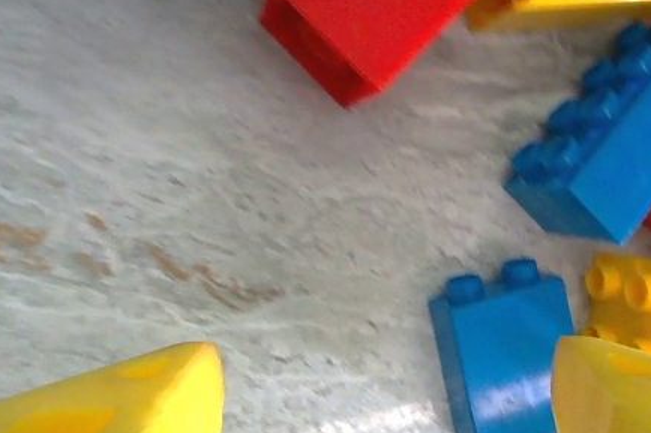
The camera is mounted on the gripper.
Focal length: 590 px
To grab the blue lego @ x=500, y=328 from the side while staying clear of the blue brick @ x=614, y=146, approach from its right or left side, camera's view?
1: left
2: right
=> 1
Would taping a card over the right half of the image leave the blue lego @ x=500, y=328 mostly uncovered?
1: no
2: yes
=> 1
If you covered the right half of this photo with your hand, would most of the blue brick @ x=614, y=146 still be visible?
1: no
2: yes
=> 1
